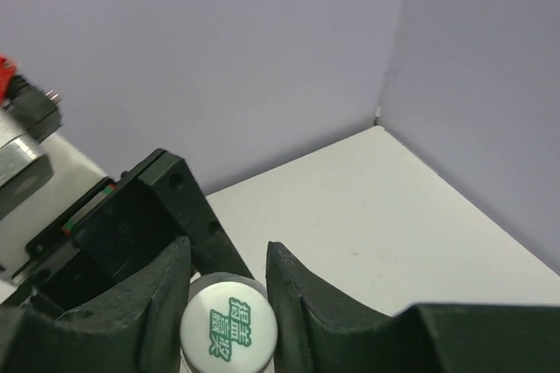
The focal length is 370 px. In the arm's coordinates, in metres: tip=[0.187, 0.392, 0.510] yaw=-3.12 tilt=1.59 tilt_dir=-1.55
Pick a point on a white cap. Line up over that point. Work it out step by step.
White cap: pixel (229, 326)
Going straight down, the gripper lands: below the picture
Gap right in the picture ≈ 0.003 m
Gap up in the picture ≈ -0.042 m (measured parallel to the ground, though from here the point appears above the landing spot)
Picture right, in the arm's axes = (cos(yaw), sin(yaw)) = (cos(-3.12), sin(-3.12)) = (-1.000, -0.022)
Picture up, in the arm's axes = (-sin(yaw), cos(yaw)) = (0.022, -1.000)
Move = gap right * picture right + gap up * picture up = 0.003 * (-1.000, -0.022) + (-0.042) * (0.022, -1.000) = (-0.004, 0.042) m
New position = tip + move = (0.187, 0.392) + (-0.004, 0.042) = (0.183, 0.434) m
Distance to move = sqrt((-0.004)^2 + 0.042^2) = 0.042 m
Already lined up (within 0.02 m)? 0.042 >= 0.02, so no
